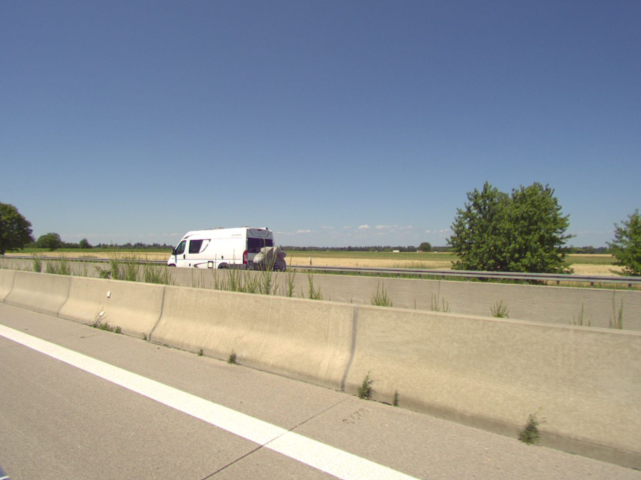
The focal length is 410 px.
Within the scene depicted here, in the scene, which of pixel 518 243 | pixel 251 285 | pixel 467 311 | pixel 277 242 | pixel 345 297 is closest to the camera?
pixel 467 311

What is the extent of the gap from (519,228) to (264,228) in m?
15.8

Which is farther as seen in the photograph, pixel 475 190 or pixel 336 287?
pixel 475 190

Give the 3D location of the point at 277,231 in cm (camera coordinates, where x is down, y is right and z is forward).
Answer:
(-34, -179, 1663)

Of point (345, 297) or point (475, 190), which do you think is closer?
point (345, 297)

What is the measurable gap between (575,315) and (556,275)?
55.8ft

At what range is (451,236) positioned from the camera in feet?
89.3

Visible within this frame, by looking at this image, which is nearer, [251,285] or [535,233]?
[251,285]

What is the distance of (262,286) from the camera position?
7535mm

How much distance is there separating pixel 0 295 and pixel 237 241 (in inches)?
357

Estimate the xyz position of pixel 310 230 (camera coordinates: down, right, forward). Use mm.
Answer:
(-396, -448, 17227)

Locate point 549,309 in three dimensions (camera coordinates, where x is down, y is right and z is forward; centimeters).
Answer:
(84, 281, 524)

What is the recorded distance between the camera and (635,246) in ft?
72.4

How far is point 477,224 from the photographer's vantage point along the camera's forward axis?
26639 mm

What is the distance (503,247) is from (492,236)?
1300 mm

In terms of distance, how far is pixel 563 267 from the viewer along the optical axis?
2307cm

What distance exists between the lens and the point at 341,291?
6959 millimetres

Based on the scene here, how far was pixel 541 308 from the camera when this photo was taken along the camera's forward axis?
5298mm

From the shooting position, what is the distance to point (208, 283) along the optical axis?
875 centimetres

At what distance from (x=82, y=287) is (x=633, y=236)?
2467 cm

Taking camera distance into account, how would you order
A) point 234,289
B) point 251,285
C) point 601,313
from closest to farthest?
1. point 601,313
2. point 251,285
3. point 234,289

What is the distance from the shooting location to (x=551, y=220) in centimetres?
2420

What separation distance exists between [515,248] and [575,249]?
3211 millimetres
